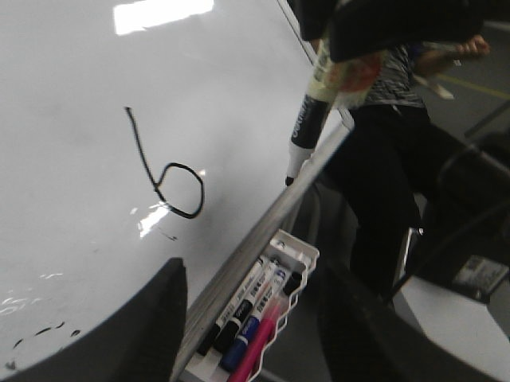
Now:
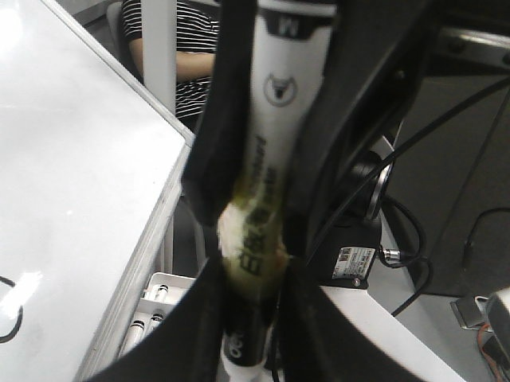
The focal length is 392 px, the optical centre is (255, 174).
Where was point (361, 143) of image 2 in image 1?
moved
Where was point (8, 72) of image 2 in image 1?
[228, 27]
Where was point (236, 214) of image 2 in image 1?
moved
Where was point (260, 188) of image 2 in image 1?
moved
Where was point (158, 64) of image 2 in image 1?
hidden
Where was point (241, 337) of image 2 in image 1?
moved
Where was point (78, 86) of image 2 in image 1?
[272, 50]
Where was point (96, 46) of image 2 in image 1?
[292, 20]
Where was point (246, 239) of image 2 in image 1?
moved
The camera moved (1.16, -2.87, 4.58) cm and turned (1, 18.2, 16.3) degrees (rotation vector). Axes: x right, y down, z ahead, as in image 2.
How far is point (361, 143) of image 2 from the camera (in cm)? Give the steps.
In image 1: it moved, so can't triangulate
Depth by eye ≈ 10.0 cm
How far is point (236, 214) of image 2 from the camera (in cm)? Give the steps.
In image 1: it moved, so can't triangulate
Depth by eye ≈ 9.2 cm
